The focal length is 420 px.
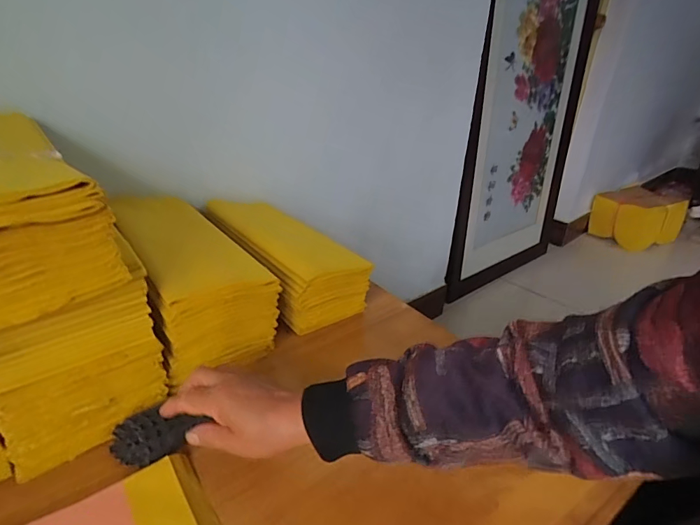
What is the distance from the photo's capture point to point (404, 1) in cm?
67.5

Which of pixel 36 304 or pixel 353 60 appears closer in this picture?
pixel 36 304

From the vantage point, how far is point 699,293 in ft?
0.77

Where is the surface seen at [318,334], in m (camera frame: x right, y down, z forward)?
(-0.044, 0.102, 0.603)

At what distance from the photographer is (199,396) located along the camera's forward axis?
377 mm

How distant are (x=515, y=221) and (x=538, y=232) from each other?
8.87 inches

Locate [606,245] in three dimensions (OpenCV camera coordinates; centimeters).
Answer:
(125.6, -8.2, 206.5)

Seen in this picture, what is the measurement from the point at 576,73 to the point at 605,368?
1882 millimetres

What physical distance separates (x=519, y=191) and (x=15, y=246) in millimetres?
1673

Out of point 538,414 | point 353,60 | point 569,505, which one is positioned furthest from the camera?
point 353,60

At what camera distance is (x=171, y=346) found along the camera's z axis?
471mm

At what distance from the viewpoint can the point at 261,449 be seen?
358 mm

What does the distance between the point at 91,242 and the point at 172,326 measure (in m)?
0.14

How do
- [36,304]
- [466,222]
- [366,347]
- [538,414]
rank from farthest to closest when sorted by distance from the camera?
1. [466,222]
2. [366,347]
3. [36,304]
4. [538,414]

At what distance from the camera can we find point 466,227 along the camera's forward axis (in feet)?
5.12

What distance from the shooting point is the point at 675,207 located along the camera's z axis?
1978mm

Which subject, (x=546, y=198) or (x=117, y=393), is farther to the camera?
(x=546, y=198)

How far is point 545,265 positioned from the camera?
191.3 centimetres

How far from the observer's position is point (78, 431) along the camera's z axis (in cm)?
42.1

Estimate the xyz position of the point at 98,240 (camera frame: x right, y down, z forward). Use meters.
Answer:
(-0.213, -0.019, 0.361)

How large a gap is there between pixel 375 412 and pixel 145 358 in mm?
257

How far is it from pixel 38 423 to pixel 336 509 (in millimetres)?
288
